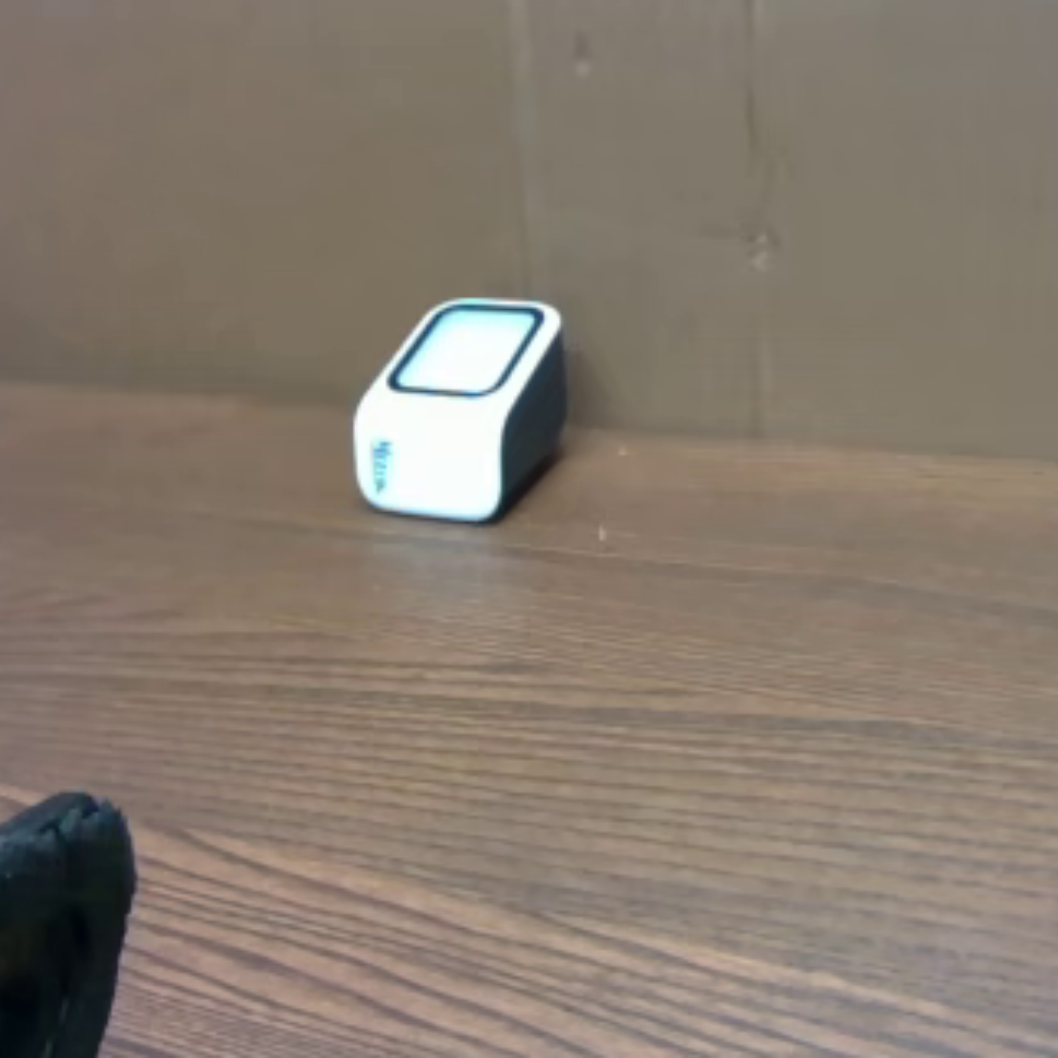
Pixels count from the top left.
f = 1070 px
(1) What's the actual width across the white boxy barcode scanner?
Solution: ~115 millimetres
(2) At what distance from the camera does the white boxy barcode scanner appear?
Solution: ~558 millimetres
